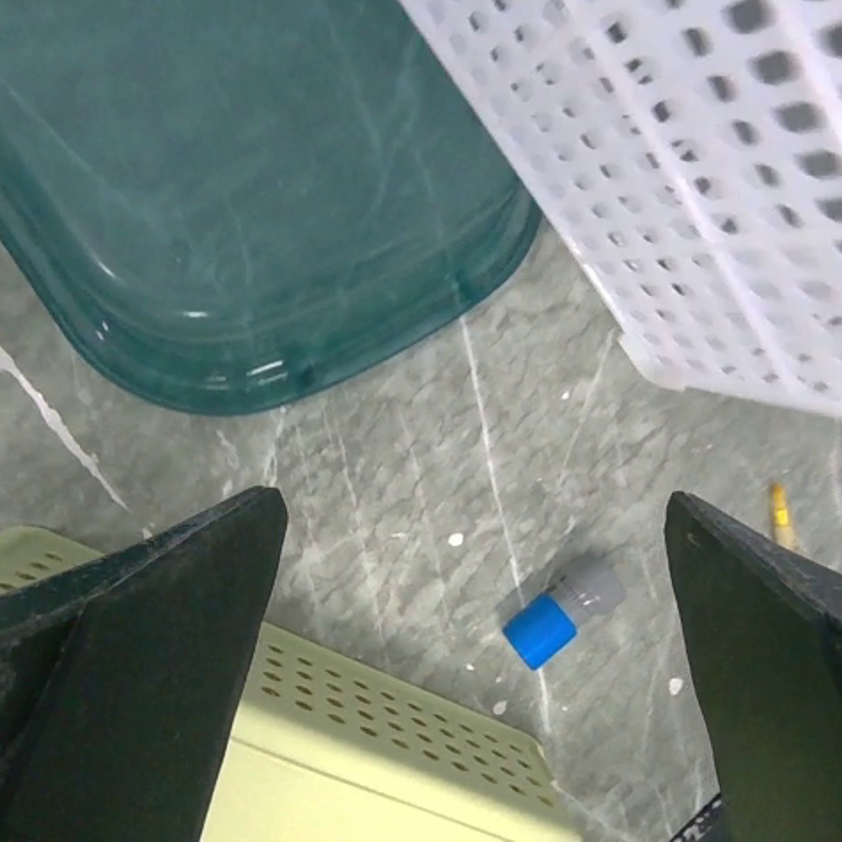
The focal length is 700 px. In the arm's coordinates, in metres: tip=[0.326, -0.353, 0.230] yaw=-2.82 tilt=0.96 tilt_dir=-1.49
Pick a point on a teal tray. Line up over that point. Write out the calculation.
Teal tray: at (236, 185)
Spot straight below the gripper: (376, 478)
Gap right in the image ≈ -0.070 m
Gap up in the image ≈ 0.141 m
Image right, in the arm's axes = (cos(yaw), sin(yaw)) = (cos(-2.82), sin(-2.82)) = (-0.949, -0.316)
Image up, in the arm's axes = (-sin(yaw), cos(yaw)) = (0.316, -0.949)
Move = gap right × image right + gap up × image up = -0.070 × (-0.949, -0.316) + 0.141 × (0.316, -0.949) = (0.111, -0.112) m
New position = tip + move = (0.326, -0.353) + (0.111, -0.112) = (0.437, -0.465) m
Length of the move = √(0.111² + (-0.112)²) = 0.158 m
Lined up already (within 0.02 m)? 0.158 ≥ 0.02, so no
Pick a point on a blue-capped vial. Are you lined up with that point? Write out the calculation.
Blue-capped vial: at (559, 615)
Spot straight below the gripper: (376, 478)
Gap right in the image ≈ 0.089 m
Gap up in the image ≈ -0.071 m
Image right, in the arm's axes = (cos(yaw), sin(yaw)) = (cos(-2.82), sin(-2.82)) = (-0.949, -0.316)
Image up, in the arm's axes = (-sin(yaw), cos(yaw)) = (0.316, -0.949)
Move = gap right × image right + gap up × image up = 0.089 × (-0.949, -0.316) + (-0.071) × (0.316, -0.949) = (-0.107, 0.039) m
New position = tip + move = (0.326, -0.353) + (-0.107, 0.039) = (0.219, -0.314) m
Length of the move = √((-0.107)² + 0.039²) = 0.114 m
Lined up (within 0.02 m)? 0.114 ≥ 0.02, so no
